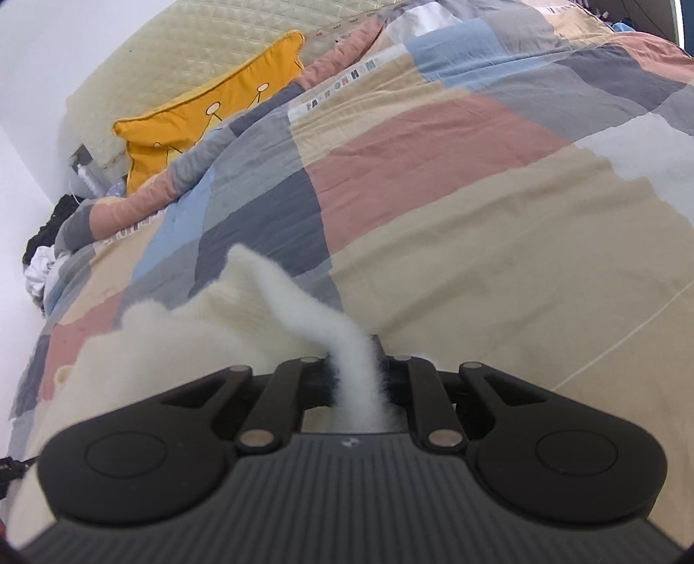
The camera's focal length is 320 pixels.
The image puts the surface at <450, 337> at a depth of 15.3 centimetres.
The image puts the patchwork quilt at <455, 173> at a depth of 25.0 centimetres.
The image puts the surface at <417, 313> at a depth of 17.4 centimetres.
